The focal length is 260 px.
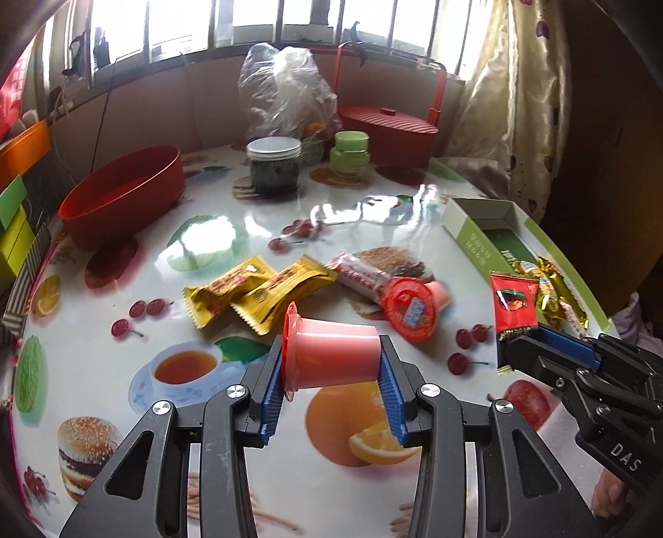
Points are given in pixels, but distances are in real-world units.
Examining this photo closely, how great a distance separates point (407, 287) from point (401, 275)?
0.06m

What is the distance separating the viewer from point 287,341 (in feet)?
0.31

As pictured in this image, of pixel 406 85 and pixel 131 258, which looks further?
pixel 406 85

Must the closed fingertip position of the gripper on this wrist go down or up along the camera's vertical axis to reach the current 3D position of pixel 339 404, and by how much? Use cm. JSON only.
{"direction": "down", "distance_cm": 4.7}

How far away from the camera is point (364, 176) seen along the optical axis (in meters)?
0.37

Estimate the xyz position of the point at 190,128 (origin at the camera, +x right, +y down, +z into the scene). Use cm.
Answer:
(-28.7, -31.0, 40.1)

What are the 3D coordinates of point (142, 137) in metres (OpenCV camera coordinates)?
(-0.386, -0.291, 0.358)

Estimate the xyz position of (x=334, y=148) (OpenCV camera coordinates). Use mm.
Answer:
(8, -192, 343)

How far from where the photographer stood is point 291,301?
7.43 inches

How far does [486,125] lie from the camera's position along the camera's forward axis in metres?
0.57

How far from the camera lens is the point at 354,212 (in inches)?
11.63

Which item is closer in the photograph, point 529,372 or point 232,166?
point 529,372

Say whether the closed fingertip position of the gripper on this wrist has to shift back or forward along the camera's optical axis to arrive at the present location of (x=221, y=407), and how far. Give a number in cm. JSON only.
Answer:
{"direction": "back", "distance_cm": 6.2}

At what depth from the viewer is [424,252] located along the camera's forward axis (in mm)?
258

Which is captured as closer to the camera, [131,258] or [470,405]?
[470,405]

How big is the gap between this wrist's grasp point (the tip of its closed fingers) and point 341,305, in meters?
0.07

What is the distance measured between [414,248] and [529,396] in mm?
192

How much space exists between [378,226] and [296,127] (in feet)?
0.71

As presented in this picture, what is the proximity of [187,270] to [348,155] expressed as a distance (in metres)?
0.26

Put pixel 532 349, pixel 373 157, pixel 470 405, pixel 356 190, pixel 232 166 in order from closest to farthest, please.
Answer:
pixel 470 405, pixel 532 349, pixel 356 190, pixel 232 166, pixel 373 157

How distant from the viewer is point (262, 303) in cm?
18.0

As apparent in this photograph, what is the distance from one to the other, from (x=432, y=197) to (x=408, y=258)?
161 mm

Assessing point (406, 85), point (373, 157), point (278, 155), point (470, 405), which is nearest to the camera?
point (470, 405)

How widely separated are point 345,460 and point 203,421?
10.4 cm

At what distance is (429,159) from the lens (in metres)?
0.45

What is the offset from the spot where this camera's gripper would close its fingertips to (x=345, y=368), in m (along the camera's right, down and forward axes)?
(0.007, 0.002, -0.032)

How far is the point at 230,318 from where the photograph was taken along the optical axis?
0.609ft
